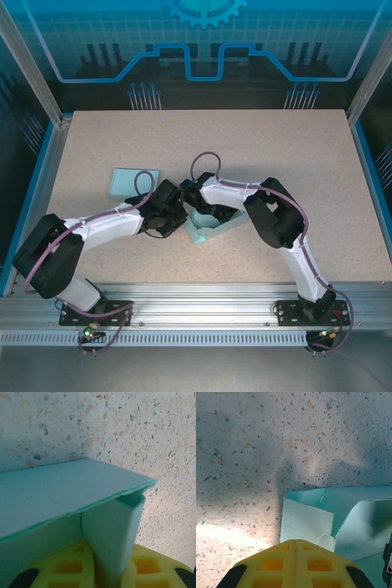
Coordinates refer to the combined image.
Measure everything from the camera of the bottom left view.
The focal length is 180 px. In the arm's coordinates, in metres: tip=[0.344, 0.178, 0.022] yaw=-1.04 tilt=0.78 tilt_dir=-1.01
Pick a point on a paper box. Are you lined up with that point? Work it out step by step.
Paper box: pixel (38, 494)
Going straight down, the gripper lands at: (86, 534)
Gap right in the picture ≈ -0.031 m
Gap up in the picture ≈ 0.047 m
Picture right, in the arm's axes = (cos(yaw), sin(yaw)) = (cos(-1.04), sin(-1.04)) = (0.506, -0.862)
Picture up, in the arm's axes = (-sin(yaw), cos(yaw)) = (0.862, 0.506)
Move = gap right × picture right + gap up × picture up = -0.031 × (0.506, -0.862) + 0.047 × (0.862, 0.506) = (0.025, 0.051) m
Target = tip + move = (0.344, 0.178) + (0.025, 0.051) = (0.369, 0.229) m
Length of the move = √(0.025² + 0.051²) = 0.057 m
Lined up (within 0.02 m)? 0.057 ≥ 0.02, so no
